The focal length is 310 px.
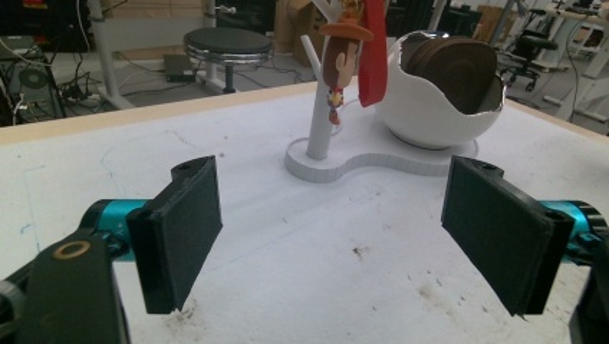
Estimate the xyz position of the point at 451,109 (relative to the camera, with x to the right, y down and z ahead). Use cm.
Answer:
(13.5, -5.8, 28.6)

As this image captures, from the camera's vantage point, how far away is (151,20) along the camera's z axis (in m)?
1.555

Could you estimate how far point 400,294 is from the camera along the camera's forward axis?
20.0cm

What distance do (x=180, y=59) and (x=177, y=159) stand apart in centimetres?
214.0

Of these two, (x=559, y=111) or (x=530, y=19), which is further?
(x=530, y=19)

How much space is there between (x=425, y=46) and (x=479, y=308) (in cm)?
24.2

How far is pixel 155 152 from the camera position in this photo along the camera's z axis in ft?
0.940

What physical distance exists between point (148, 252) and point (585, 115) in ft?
11.859

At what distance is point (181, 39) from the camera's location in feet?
5.588

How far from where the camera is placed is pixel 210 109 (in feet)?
1.228

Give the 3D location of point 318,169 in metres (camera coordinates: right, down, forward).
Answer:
(0.012, -0.002, 0.280)

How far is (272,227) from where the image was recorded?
0.232m

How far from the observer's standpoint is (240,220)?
0.766 feet

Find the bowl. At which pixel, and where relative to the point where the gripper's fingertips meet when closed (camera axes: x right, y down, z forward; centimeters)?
(438, 108), offset (11.5, -6.7, 17.6)

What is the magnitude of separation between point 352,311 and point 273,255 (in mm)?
62

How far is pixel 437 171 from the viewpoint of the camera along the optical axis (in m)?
0.320

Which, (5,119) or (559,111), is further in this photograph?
(559,111)

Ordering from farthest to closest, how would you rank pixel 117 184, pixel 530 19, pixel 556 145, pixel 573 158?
pixel 530 19
pixel 556 145
pixel 573 158
pixel 117 184
